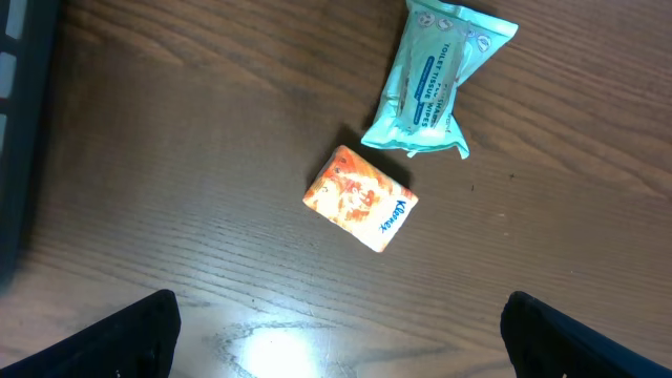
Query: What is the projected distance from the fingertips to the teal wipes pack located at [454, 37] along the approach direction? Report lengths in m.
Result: About 0.195 meters.
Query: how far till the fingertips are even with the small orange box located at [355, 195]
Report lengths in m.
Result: Around 0.157 meters forward.
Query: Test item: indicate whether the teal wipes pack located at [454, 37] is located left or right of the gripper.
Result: Right!
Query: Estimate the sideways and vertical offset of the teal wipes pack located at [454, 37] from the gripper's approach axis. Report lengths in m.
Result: The in-plane displacement from the gripper axis to the teal wipes pack located at [454, 37] amounts to 0.082 meters right and 0.064 meters up.
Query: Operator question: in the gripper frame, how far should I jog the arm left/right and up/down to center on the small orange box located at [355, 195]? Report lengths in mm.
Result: Aligning the claw with the small orange box located at [355, 195] in the gripper frame takes 13 millimeters right and 44 millimeters down.
